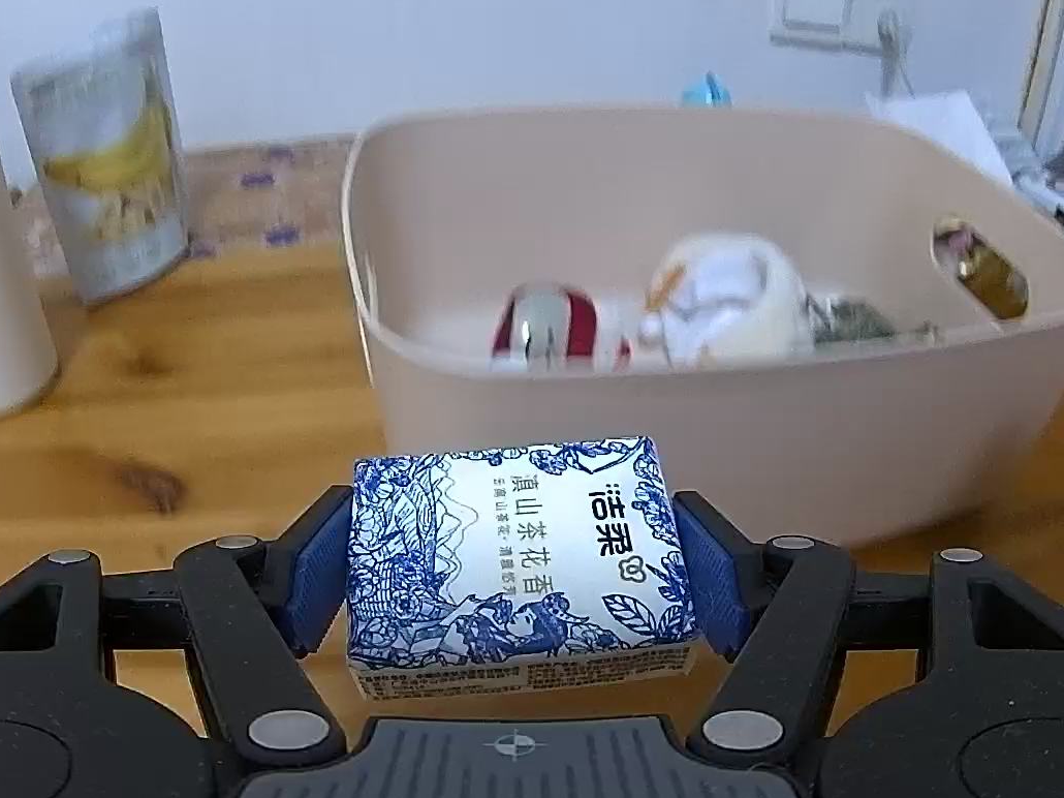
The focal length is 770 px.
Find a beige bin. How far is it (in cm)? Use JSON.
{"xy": [854, 444], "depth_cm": 22.6}
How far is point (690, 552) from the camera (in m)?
0.123
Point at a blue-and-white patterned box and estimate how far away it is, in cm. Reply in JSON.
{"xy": [515, 565], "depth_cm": 12.4}
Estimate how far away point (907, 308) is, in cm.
39.0
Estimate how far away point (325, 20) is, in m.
0.589
